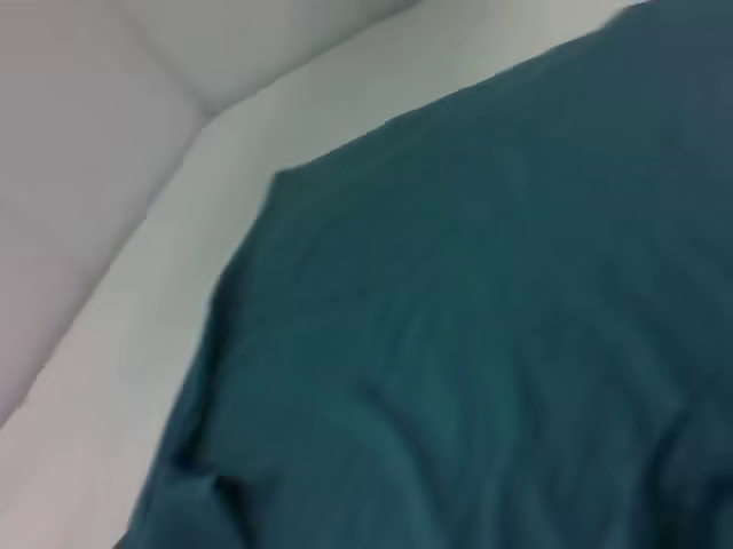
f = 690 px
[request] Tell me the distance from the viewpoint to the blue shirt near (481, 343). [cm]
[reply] 43.0 centimetres
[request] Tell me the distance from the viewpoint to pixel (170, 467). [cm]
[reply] 55.4 centimetres
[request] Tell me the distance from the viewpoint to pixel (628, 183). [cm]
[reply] 44.7 centimetres
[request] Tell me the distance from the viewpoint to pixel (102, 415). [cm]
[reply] 71.7 centimetres
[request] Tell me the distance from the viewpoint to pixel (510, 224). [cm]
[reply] 49.5 centimetres
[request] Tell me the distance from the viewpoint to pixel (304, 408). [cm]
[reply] 49.8 centimetres
